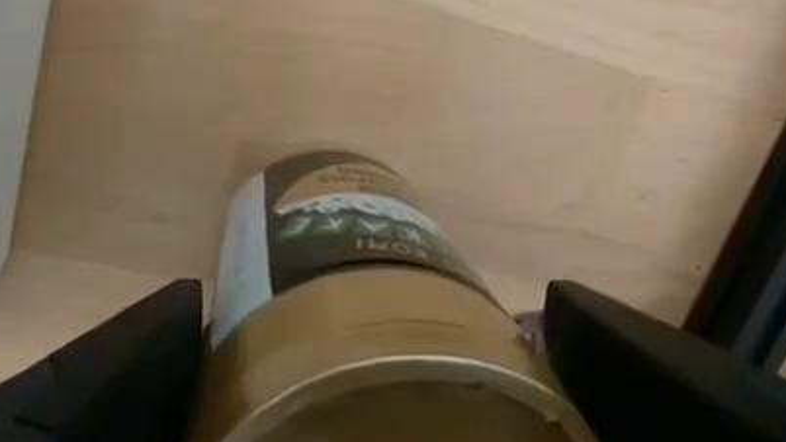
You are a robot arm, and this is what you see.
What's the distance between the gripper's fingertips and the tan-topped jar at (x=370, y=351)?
~3.9 centimetres
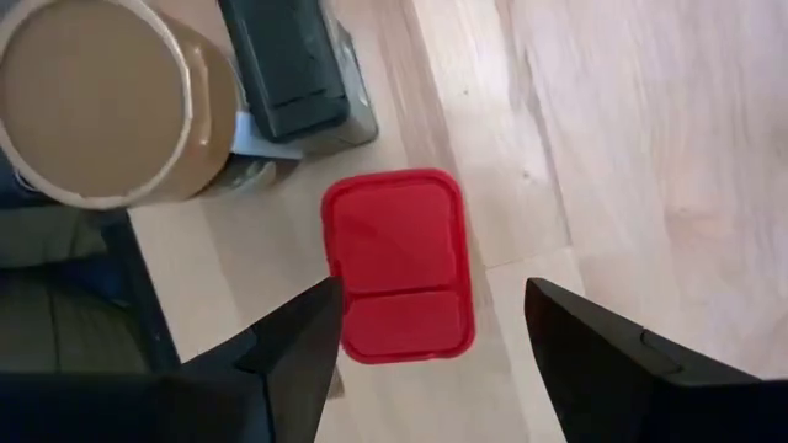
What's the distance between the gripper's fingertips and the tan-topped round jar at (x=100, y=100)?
~10.2 centimetres
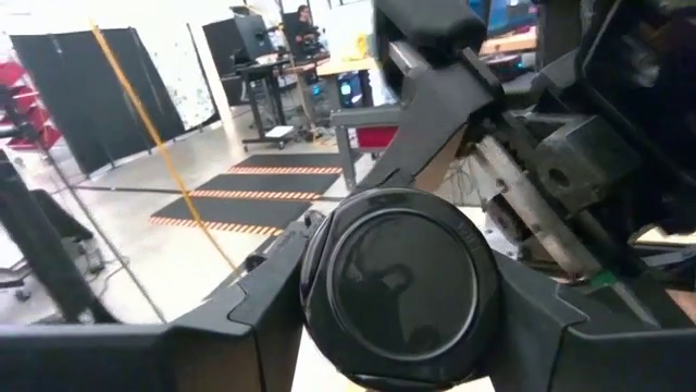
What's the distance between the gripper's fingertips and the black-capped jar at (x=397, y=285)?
~3.3 centimetres
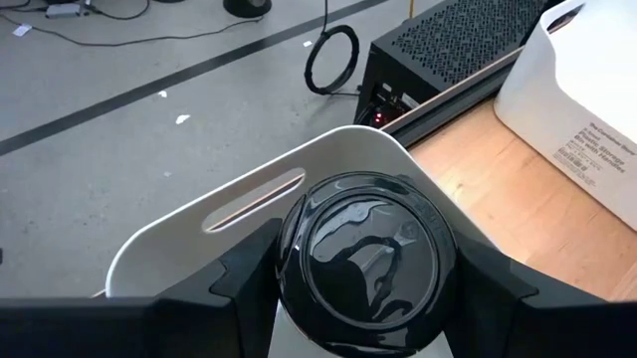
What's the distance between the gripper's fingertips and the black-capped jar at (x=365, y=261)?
~3.2 centimetres
